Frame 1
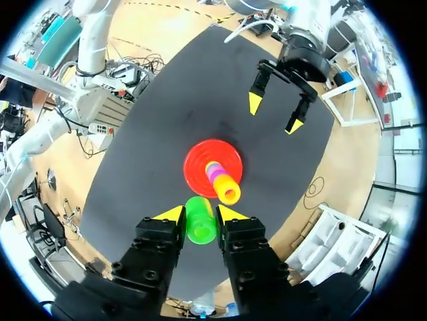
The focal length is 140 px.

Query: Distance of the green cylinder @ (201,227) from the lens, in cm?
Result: Estimated at 9.7 cm.
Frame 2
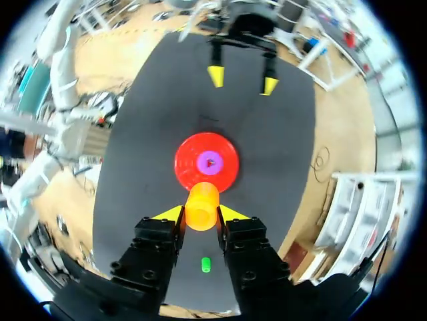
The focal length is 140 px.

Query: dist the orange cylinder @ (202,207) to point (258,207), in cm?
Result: My estimate is 33.8 cm.
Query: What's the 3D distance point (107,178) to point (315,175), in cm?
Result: Estimated: 164.4 cm.
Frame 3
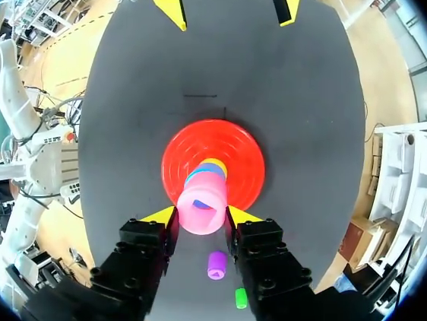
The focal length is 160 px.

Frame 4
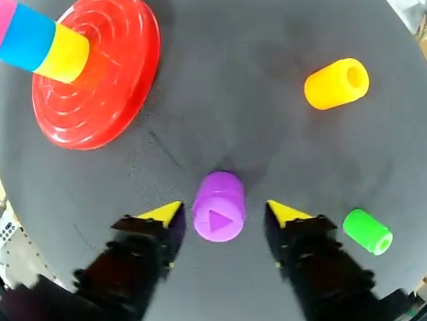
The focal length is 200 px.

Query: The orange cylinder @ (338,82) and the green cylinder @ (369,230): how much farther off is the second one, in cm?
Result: Close to 2.5 cm.
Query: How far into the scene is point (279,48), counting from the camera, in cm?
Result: Somewhere near 13.7 cm.
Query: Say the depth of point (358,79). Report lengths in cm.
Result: About 8.9 cm from the camera.
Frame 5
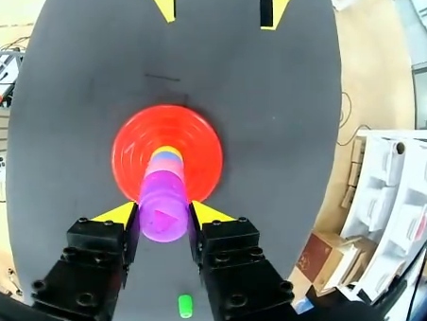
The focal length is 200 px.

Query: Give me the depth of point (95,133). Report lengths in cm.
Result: Close to 27.8 cm.
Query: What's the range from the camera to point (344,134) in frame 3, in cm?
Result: It's roughly 24.5 cm from the lens.
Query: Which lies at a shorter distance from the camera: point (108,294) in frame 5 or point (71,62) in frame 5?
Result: Point (108,294) in frame 5, it seems.
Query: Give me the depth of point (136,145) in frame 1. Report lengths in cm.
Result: 40.9 cm, roughly.
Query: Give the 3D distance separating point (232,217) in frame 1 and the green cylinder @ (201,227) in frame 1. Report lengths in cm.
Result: Estimated: 2.4 cm.
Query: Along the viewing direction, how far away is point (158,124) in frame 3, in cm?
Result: Looks like 27.1 cm.
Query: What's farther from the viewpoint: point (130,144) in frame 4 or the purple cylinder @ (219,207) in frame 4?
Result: Point (130,144) in frame 4 is the farther one.
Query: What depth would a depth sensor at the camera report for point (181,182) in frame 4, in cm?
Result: Depth: 16.2 cm.
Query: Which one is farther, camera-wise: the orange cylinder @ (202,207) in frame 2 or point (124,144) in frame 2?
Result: Point (124,144) in frame 2, by depth.
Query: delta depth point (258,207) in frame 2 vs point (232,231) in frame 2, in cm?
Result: It's 30.6 cm deeper.
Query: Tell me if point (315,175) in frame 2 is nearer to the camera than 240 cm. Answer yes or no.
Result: yes
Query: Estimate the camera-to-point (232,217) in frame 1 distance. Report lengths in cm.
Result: Its depth is about 9.7 cm.
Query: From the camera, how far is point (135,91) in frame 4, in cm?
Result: Close to 13.7 cm.
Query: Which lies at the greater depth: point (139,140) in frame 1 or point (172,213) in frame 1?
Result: That's point (139,140) in frame 1.
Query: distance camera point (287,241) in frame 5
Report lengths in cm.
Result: 38.8 cm, roughly.
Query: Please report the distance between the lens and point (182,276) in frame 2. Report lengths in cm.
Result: Maybe 36.8 cm.
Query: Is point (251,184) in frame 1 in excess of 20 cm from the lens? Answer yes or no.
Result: yes
